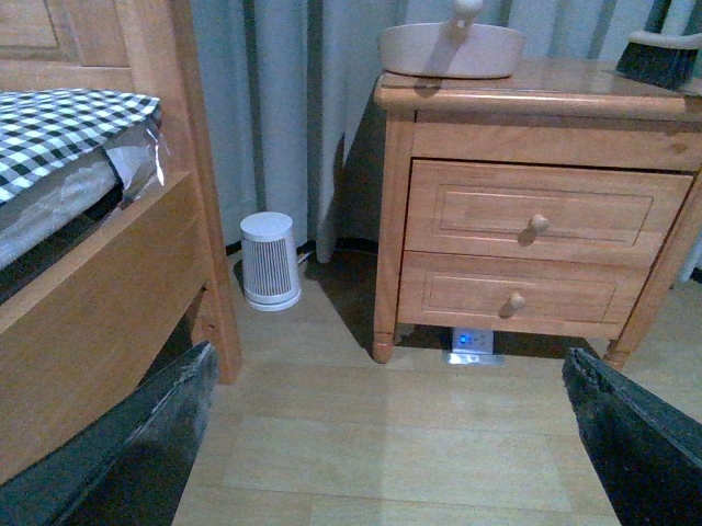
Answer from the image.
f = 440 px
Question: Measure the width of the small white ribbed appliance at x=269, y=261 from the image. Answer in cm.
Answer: Somewhere near 11.9 centimetres.

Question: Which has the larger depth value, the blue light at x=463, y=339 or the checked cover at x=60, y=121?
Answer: Farther: the blue light

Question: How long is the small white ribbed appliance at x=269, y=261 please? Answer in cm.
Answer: It's about 22.1 centimetres long.

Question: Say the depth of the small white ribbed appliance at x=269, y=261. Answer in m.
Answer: It's 0.919 metres away.

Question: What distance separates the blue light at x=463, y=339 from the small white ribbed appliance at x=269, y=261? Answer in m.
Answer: About 0.428 metres.

